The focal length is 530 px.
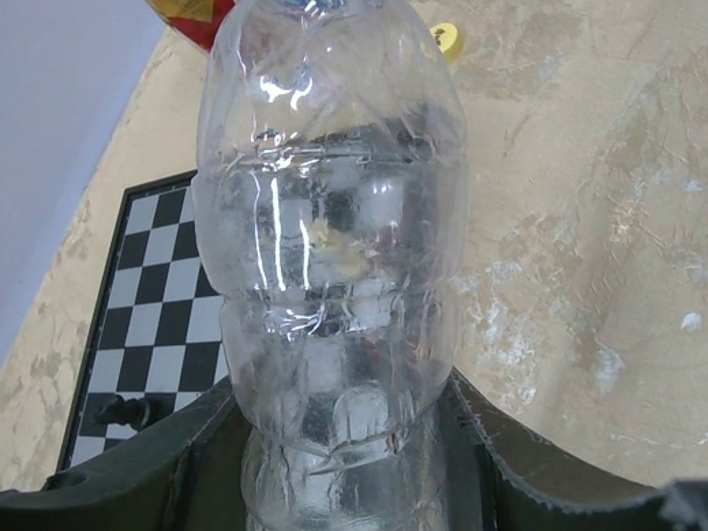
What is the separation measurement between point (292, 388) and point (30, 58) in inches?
24.74

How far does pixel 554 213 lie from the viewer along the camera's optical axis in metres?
0.319

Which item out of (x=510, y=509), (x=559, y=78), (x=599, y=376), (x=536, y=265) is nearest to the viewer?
(x=510, y=509)

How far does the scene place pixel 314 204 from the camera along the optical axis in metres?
0.087

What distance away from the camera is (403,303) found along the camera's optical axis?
92 mm

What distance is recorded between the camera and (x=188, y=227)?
1.491 feet

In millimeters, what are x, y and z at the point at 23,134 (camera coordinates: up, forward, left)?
(138, 580, 349)

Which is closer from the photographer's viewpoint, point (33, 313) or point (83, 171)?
point (33, 313)

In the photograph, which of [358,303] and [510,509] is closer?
[510,509]

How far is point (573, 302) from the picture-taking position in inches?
11.59

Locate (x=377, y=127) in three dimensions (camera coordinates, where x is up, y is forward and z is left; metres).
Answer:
(0.023, 0.088, -0.004)

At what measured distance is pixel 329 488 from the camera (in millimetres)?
92

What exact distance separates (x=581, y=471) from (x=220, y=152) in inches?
3.03

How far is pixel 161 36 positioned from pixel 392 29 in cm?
63.2

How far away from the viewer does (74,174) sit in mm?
627

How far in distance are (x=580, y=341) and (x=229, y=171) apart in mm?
248

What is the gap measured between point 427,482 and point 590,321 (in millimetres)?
222

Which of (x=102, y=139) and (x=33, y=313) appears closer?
(x=33, y=313)

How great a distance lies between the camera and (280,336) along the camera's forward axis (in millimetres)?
90

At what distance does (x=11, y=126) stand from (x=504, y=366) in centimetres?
55.5

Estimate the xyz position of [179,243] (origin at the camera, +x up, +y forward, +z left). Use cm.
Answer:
(1.8, 45.4, 14.6)

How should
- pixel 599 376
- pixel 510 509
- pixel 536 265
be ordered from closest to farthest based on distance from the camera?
pixel 510 509, pixel 599 376, pixel 536 265

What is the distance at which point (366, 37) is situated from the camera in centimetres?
9.1
